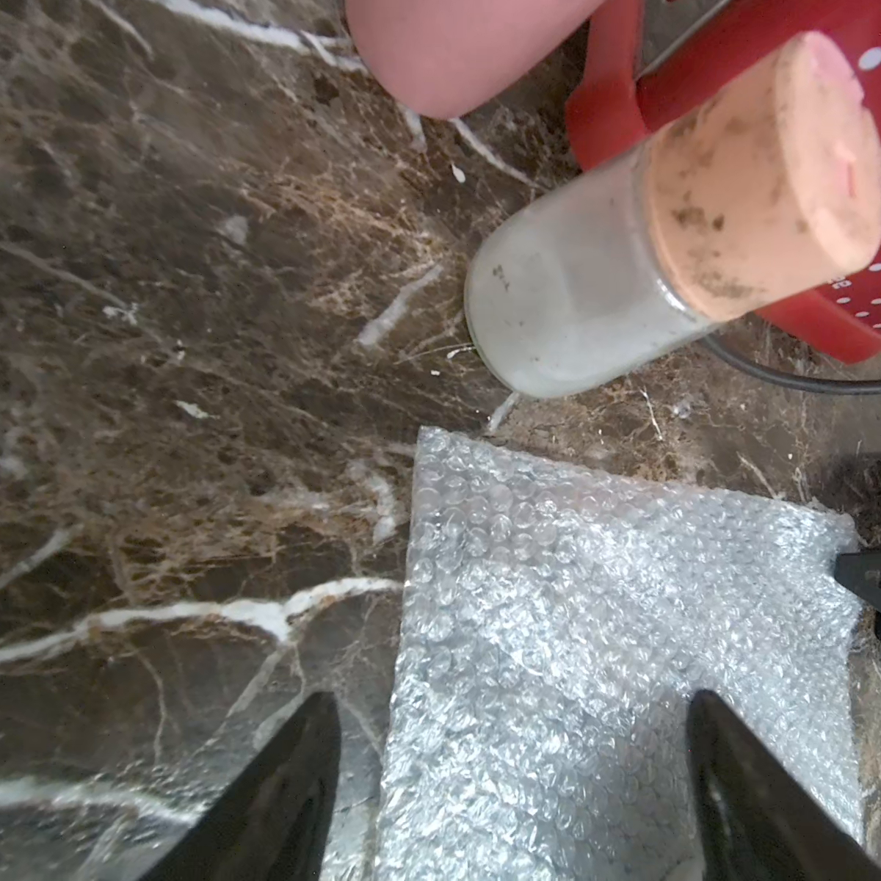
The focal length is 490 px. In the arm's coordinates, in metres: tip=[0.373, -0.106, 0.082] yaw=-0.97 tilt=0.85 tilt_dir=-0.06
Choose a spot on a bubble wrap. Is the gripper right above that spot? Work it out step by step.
Bubble wrap: pixel (597, 595)
Spot straight below the gripper: (381, 648)
Error right in the picture ~ 0.090 m
Error up in the picture ~ 0.009 m
Picture right, in the arm's axes = (cos(yaw), sin(yaw)) = (cos(-0.97), sin(-0.97)) = (0.565, -0.825)
Picture up, in the arm's axes = (-sin(yaw), cos(yaw)) = (0.825, 0.565)
Move = error right * picture right + error up * picture up = 0.090 * (0.565, -0.825) + 0.009 * (0.825, 0.565) = (0.058, -0.069) m
New position = tip + move = (0.373, -0.106) + (0.058, -0.069) = (0.431, -0.175) m
Distance to move = sqrt(0.058**2 + (-0.069)**2) = 0.090 m
Lined up (within 0.02 m)? 0.090 >= 0.02, so no
